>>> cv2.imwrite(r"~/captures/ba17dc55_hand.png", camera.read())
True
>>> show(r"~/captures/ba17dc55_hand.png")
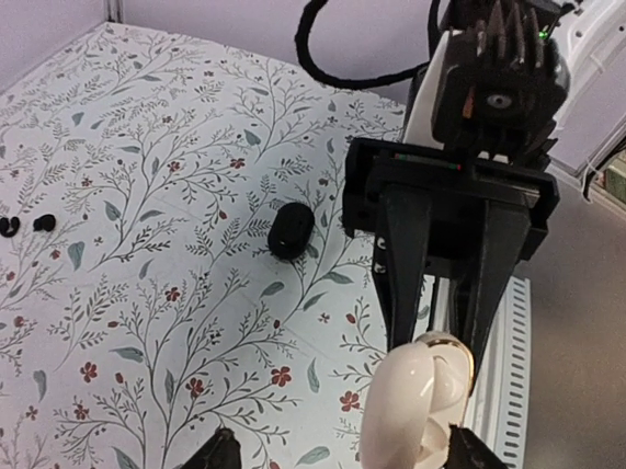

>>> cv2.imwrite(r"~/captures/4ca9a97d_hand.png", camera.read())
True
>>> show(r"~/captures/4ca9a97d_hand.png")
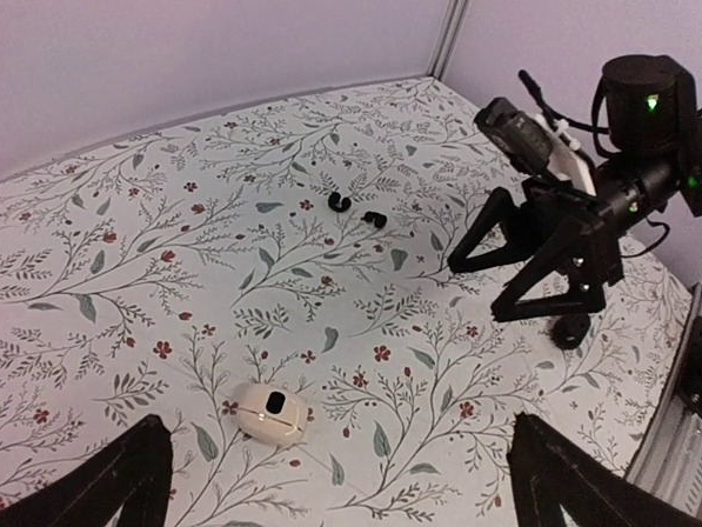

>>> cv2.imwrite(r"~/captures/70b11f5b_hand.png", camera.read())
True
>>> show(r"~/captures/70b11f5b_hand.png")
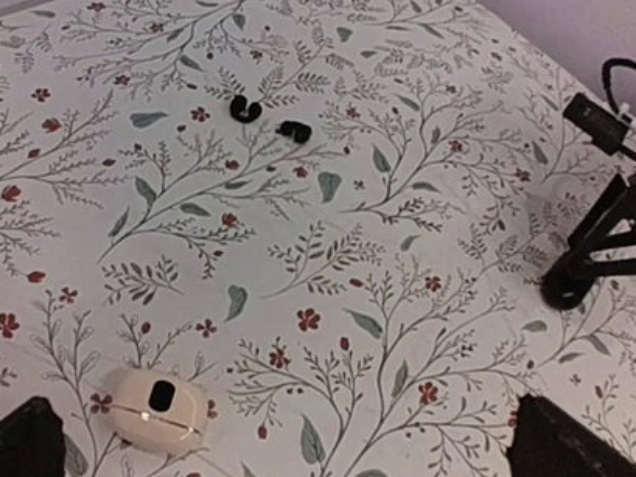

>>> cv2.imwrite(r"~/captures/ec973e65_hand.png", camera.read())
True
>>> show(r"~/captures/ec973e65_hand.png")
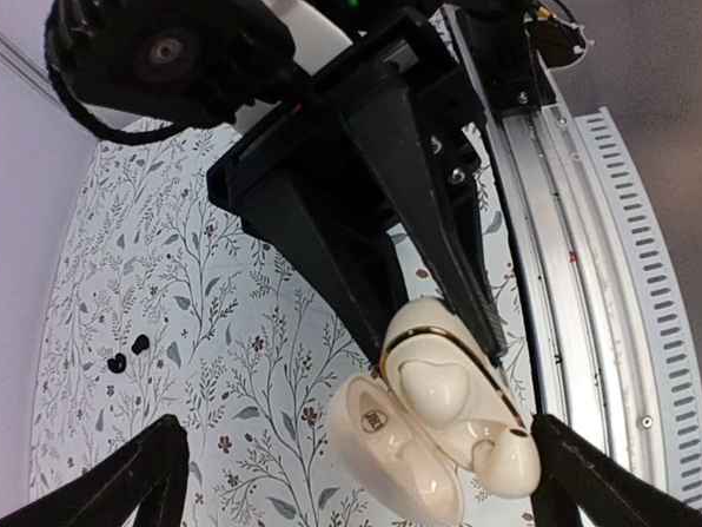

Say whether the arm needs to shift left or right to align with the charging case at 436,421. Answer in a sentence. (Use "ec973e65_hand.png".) The charging case at 436,421 is positioned to the gripper's right.
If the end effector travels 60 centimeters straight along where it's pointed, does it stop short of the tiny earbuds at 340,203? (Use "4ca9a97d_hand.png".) No.
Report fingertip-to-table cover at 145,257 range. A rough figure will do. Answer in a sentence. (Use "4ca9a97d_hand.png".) The gap between the jaw tips and the table cover at 145,257 is about 35 centimeters.
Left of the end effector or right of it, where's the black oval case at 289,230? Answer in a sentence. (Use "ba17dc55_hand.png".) Relative to the gripper, the black oval case at 289,230 is on the left.
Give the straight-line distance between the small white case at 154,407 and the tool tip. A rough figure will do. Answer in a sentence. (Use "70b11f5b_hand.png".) Distance from the claw tips to the small white case at 154,407 is estimated at 20 centimeters.
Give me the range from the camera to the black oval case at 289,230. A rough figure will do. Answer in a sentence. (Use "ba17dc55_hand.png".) Judging by eye, the black oval case at 289,230 is 36 centimeters from the camera.
